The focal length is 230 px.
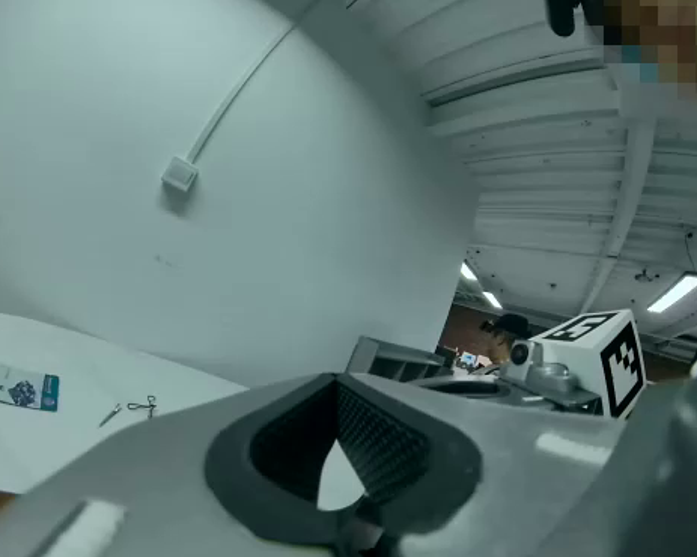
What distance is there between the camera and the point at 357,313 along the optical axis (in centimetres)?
114.8

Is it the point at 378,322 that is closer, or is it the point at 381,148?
the point at 381,148

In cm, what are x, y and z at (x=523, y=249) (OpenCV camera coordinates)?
(197.2, -29.9, 223.4)

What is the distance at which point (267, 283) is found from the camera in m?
0.813

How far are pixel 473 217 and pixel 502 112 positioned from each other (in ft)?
3.520

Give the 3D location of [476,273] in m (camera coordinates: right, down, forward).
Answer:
(2.333, -0.071, 3.896)

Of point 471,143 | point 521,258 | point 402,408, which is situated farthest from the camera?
point 521,258

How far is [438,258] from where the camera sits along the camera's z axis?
1.581 m

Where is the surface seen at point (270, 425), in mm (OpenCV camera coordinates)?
(-24, 47, 63)

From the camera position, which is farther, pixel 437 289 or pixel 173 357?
pixel 437 289

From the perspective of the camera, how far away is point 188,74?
0.466 meters

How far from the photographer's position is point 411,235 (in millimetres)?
1322

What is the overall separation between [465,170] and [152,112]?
206.2 cm

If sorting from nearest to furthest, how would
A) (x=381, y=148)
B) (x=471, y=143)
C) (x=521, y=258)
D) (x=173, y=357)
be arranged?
1. (x=173, y=357)
2. (x=381, y=148)
3. (x=471, y=143)
4. (x=521, y=258)

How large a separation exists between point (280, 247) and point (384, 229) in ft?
1.892

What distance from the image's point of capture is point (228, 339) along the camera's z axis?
75.3 cm

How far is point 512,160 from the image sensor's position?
1414mm

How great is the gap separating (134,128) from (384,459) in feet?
2.914

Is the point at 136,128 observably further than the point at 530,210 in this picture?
No

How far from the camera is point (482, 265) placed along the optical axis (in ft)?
12.135

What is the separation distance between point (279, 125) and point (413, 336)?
145.7cm

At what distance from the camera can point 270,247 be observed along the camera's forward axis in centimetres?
79.4

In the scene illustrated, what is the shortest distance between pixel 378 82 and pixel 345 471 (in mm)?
1623
